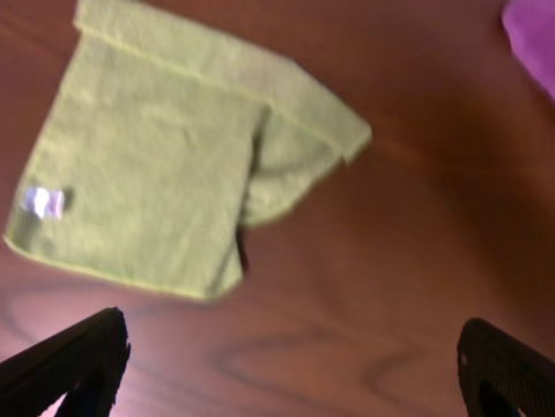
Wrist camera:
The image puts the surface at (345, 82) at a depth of 38 centimetres.
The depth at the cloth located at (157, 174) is 34 centimetres.
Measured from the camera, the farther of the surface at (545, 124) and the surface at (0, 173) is the surface at (545, 124).
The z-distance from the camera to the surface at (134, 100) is 36 centimetres.
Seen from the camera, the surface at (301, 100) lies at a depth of 35 centimetres.
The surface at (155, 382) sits 32 centimetres from the camera.
